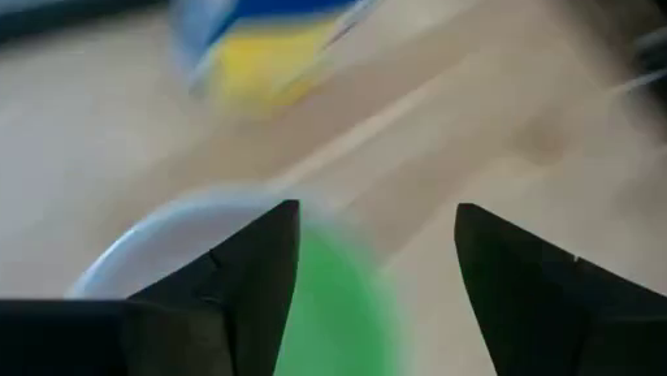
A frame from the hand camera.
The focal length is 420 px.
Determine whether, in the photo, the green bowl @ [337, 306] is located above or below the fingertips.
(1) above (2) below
(2)
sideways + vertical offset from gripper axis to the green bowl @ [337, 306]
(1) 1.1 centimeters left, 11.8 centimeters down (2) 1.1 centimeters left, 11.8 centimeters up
(1)
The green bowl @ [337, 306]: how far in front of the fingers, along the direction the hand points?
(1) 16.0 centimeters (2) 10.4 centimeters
(2)
